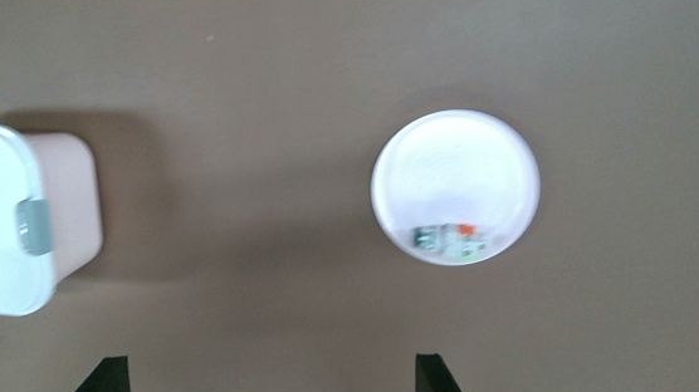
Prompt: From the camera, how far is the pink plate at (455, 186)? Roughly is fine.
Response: approximately 23 inches

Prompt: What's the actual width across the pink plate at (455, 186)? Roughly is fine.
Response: approximately 8 inches

